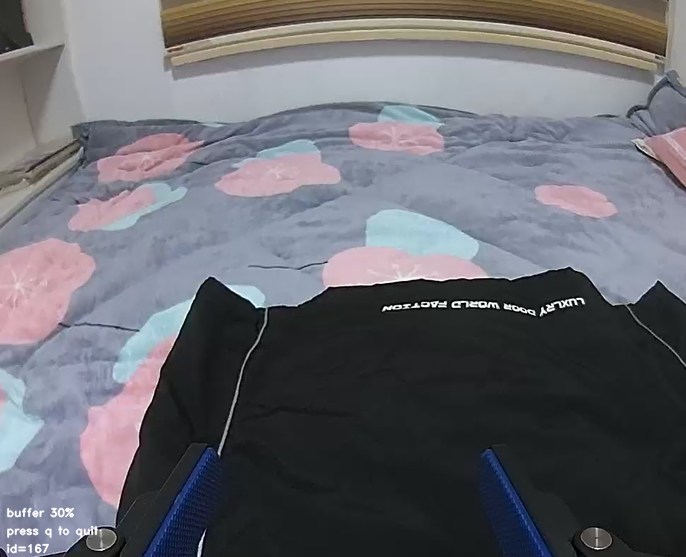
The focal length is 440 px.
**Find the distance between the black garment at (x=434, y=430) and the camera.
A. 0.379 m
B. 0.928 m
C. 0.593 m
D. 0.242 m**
D

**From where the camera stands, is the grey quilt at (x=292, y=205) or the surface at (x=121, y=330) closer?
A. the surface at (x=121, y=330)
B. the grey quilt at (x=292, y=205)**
A

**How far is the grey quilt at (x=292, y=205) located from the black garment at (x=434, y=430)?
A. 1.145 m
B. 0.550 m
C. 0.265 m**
B

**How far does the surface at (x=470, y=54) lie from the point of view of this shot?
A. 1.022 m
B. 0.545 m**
A

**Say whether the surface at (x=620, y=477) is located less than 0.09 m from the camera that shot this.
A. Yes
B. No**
B

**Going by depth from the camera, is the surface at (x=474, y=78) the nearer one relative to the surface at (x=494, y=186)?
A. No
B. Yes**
A

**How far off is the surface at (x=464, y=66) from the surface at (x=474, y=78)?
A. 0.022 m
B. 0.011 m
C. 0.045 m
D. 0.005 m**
C

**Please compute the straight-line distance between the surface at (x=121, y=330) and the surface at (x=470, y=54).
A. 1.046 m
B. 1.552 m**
A

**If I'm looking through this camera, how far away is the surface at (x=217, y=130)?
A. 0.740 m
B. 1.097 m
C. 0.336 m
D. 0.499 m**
B

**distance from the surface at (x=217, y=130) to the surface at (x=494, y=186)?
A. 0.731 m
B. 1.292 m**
A

